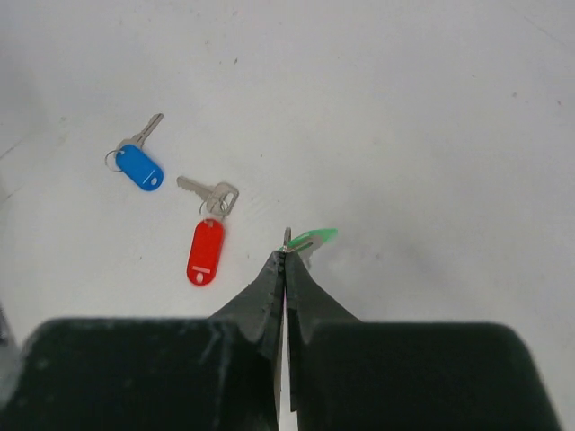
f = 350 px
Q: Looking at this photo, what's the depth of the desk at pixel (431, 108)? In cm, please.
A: Approx. 24.6 cm
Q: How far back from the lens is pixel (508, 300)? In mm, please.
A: Approx. 208 mm
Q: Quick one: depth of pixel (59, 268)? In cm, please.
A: Approx. 27.6 cm
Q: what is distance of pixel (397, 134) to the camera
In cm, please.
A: Approx. 24.6 cm
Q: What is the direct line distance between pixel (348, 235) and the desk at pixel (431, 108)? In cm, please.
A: Approx. 10.9 cm
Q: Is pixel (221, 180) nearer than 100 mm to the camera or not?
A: No
